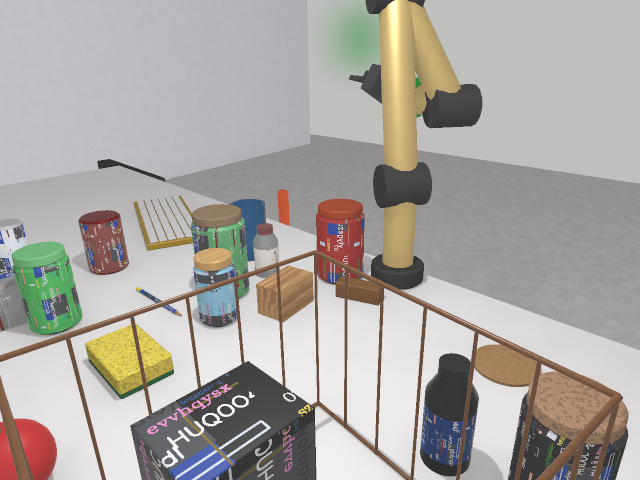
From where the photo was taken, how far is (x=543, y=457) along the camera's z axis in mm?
385

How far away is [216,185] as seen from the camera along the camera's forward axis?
4267 millimetres

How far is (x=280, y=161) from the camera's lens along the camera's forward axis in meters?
5.169

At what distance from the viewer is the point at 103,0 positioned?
3.679 metres

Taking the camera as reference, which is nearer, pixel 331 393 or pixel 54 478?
pixel 54 478

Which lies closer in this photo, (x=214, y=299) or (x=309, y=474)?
(x=309, y=474)

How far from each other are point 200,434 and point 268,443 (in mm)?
42

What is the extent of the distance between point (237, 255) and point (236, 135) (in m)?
4.543

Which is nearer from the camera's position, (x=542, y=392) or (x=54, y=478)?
(x=542, y=392)

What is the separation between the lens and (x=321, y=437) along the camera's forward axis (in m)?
0.514

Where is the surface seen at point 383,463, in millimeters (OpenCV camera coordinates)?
(65, 230, 480)

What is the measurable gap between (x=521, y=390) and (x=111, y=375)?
0.508m

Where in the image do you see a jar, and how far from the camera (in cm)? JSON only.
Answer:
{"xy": [218, 299], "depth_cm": 70.0}

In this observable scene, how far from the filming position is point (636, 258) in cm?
265.2

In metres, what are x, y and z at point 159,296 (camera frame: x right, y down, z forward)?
(-0.282, 0.099, 0.819)

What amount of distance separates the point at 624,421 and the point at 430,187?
0.472 meters

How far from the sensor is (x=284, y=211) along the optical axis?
7.869ft

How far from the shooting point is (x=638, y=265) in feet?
8.421
